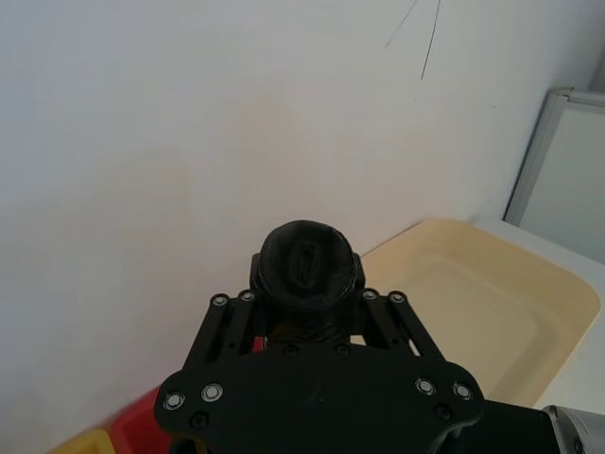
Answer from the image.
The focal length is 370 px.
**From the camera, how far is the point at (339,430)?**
Estimated at 3.6 in.

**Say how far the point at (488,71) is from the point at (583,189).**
About 16.8 in.

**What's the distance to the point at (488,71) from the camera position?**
The point at (488,71) sits about 20.8 in away.

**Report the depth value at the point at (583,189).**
It's about 30.3 in away.

